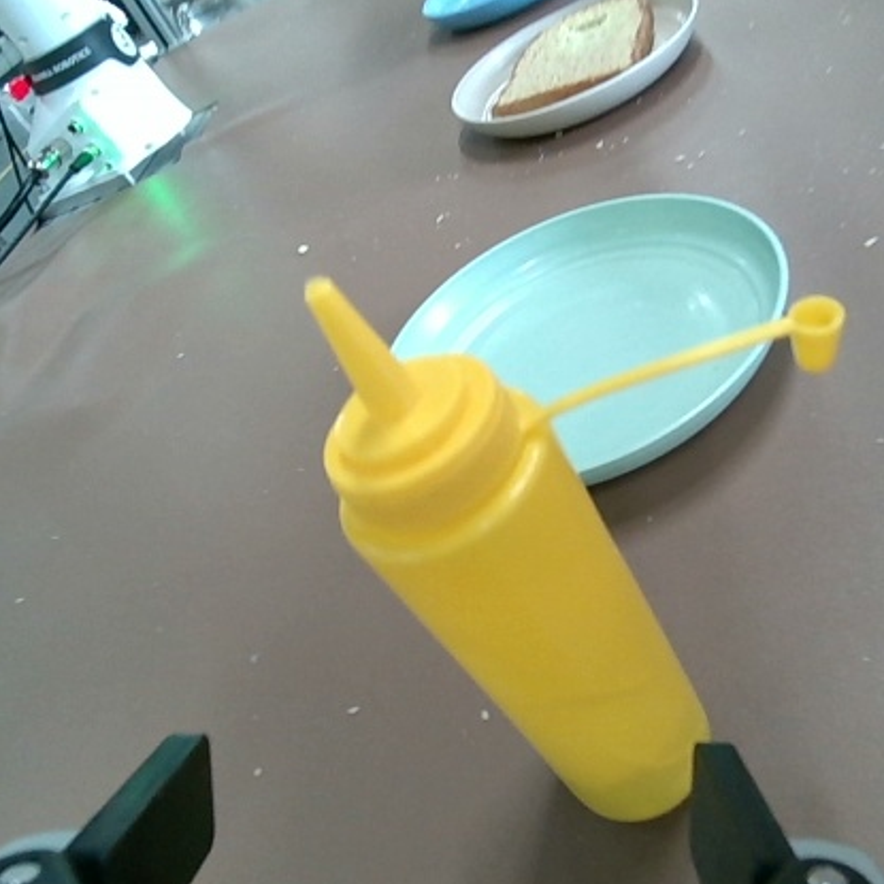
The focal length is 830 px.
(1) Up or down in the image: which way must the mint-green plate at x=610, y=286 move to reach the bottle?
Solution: Down.
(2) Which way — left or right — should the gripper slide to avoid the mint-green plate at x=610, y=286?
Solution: Left.
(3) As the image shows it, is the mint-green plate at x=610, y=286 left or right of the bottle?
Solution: Right.
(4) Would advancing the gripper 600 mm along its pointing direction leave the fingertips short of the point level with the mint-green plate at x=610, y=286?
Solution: No.
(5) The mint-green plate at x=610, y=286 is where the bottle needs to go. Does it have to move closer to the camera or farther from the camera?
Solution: Farther.
